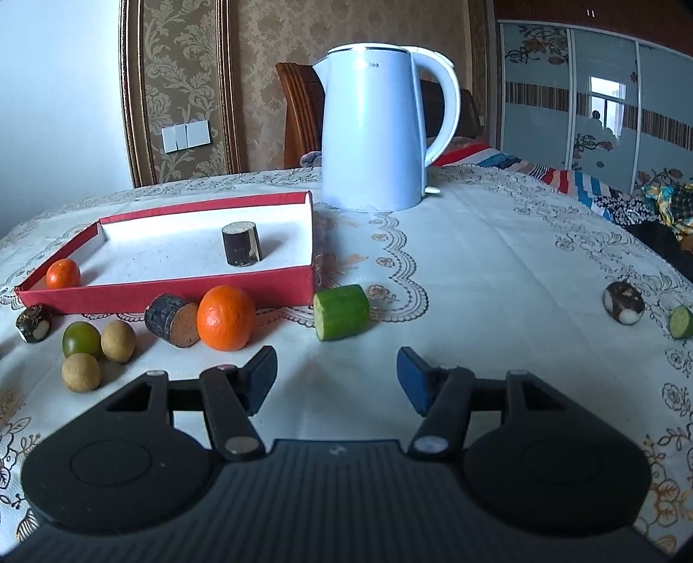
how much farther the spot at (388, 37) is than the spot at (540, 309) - 128.6 cm
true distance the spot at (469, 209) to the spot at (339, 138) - 21.0 cm
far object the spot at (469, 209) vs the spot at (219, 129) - the spot at (219, 129)
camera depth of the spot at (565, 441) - 4.8 cm
